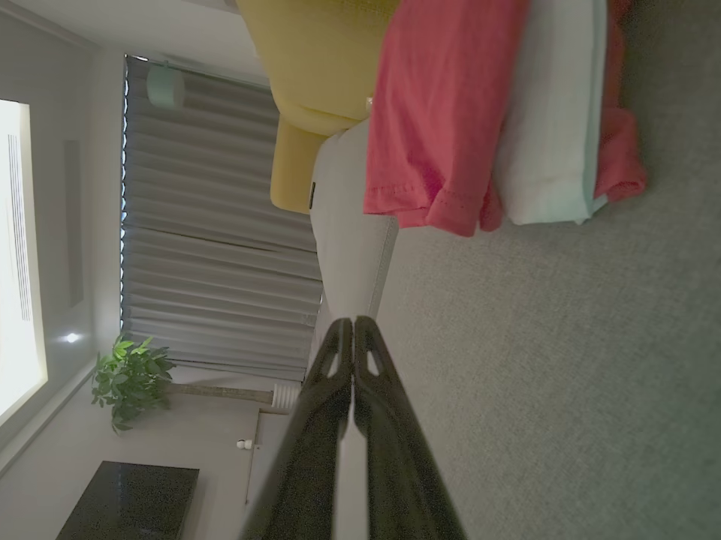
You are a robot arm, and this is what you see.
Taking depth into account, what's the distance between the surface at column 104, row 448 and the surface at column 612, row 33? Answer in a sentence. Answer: As the crow flies, the surface at column 104, row 448 to the surface at column 612, row 33 is 146.0 inches.
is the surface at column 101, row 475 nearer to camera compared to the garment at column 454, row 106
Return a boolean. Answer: False
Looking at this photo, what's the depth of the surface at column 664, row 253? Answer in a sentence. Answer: The surface at column 664, row 253 sits 5.0 inches from the camera.
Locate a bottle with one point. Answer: There isn't a bottle in this view.
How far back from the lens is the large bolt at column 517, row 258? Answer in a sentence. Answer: The camera can't see the large bolt from here.
